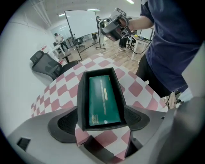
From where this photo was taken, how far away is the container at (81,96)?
It's roughly 13.3 cm from the lens.

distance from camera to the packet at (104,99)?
Roughly 12.9 cm.

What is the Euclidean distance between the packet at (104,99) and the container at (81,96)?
Around 6.7 cm.

